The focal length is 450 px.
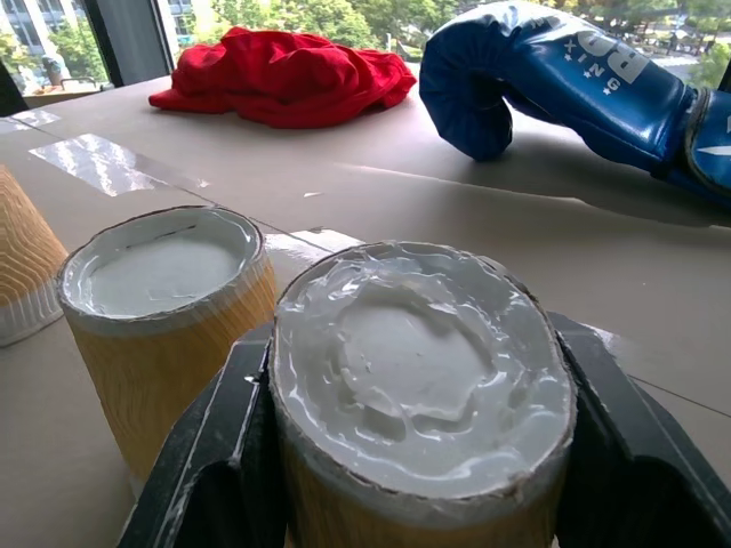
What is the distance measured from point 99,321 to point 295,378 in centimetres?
6.2

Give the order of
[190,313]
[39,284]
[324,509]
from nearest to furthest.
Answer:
[324,509]
[190,313]
[39,284]

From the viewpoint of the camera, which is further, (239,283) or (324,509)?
(239,283)

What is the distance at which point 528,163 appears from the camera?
343mm

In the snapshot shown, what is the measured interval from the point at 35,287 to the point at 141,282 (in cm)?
12.8

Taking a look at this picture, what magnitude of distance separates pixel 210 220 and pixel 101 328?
0.04 m

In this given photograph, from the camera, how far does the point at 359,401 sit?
0.07 m

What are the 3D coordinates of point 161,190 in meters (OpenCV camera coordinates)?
(-0.145, -0.063, 0.336)

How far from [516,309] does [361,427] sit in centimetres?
3.3

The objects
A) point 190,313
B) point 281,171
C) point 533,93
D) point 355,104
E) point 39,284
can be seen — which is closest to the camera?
point 190,313

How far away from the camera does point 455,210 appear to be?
11.43 inches

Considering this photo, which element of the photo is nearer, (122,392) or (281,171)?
(122,392)

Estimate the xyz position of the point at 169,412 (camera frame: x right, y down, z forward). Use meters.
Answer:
(-0.049, 0.036, 0.118)

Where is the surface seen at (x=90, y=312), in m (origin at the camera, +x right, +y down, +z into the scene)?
(-0.062, 0.008, 0.105)

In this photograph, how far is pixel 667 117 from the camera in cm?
27.1

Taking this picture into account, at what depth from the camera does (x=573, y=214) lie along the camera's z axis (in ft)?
0.90

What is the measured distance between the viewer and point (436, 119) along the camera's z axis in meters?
0.33

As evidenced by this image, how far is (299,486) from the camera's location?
0.214 ft

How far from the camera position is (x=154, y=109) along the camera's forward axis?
1.668 ft

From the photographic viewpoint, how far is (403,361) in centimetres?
7.0

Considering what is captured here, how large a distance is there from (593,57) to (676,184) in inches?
3.68

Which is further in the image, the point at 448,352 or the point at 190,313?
the point at 190,313

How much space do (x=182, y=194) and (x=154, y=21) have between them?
3.345ft
